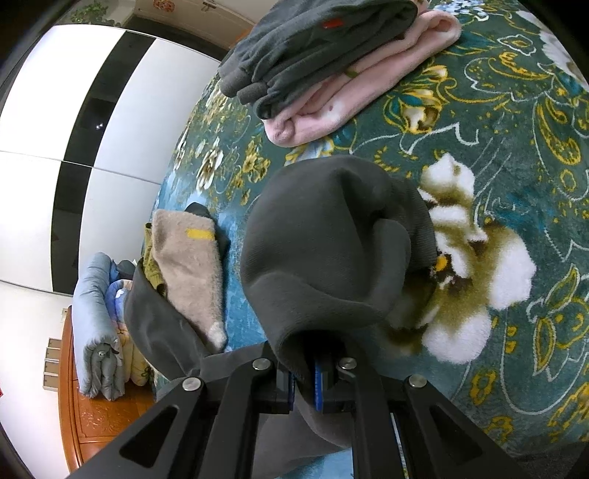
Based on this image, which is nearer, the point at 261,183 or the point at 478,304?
the point at 478,304

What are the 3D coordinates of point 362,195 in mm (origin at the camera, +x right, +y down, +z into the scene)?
(37, -36, 124)

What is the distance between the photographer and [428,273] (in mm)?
151

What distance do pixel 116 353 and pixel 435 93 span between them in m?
1.18

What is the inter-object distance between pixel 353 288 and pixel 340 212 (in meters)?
0.04

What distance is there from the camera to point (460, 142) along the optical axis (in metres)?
0.13

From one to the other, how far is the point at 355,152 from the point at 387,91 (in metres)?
0.09

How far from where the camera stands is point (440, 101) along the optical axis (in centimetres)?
14.3

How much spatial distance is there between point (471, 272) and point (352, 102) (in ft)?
0.68

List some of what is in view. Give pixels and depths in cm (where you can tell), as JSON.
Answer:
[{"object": "wardrobe", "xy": [74, 111]}, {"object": "floral blanket", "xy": [515, 184]}, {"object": "beige fleece garment", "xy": [188, 265], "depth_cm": 35.9}, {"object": "wooden cabinet", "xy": [96, 416]}]

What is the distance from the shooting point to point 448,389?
121 mm

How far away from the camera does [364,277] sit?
0.363 feet

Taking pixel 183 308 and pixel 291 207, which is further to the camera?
pixel 183 308

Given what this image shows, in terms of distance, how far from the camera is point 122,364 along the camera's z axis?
2.277 feet

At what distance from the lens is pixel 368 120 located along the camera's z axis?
7.97 inches

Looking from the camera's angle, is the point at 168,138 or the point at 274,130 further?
the point at 168,138

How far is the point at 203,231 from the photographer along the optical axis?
361 mm

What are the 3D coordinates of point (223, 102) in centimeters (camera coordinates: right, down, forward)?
(-24.9, -51.6, 58.9)
